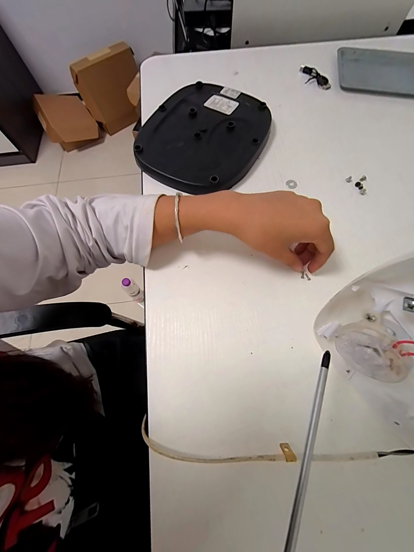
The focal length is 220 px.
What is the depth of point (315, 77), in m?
0.409
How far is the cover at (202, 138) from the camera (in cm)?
35.0
